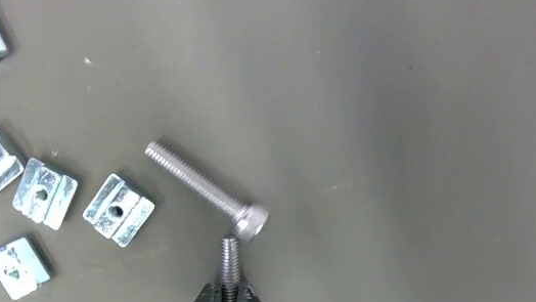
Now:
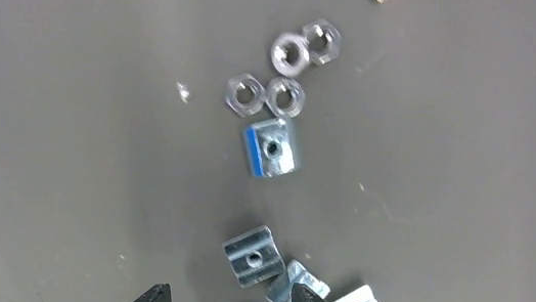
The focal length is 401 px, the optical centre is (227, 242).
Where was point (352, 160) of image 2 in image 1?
[67, 28]
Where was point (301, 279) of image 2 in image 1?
[41, 178]
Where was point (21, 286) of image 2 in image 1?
out of view
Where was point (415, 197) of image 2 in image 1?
[151, 57]
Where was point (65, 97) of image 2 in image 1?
out of view
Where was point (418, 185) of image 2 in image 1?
[150, 43]
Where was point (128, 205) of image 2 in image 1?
out of view
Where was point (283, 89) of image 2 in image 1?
out of view
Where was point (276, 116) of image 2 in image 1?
out of view
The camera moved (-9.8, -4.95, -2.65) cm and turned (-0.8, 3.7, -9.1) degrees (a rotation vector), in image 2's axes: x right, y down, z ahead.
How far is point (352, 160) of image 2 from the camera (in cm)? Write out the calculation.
In image 1: (67, 28)
Lens distortion: small
Corrected for the turn = (67, 28) rotated by (0.8, -3.7, 9.1) degrees = (73, -10)
Disparity in x = 73 - 352 = -279 px
Pixels from centre = 73 - 227 = -154 px
Depth = (focal length * move right - pixels from centre * move ahead) / disparity = (401 * (-9.8) - (-154) * (-2.65)) / (-279) = (-3929.8 - 408.1) / (-279) = -4337.9 / (-279) = 15.5 cm
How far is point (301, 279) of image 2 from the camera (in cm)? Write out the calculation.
In image 1: (41, 178)
Lens distortion: small
Corrected for the turn = (41, 178) rotated by (0.8, -3.7, 9.1) degrees = (22, 138)
Disparity in x = 22 - 301 = -279 px
Pixels from centre = 22 - 227 = -205 px
Depth = (focal length * move right - pixels from centre * move ahead) / disparity = (401 * (-9.8) - (-205) * (-2.65)) / (-279) = (-3929.8 - 543.25) / (-279) = -4473.05 / (-279) = 16.0 cm
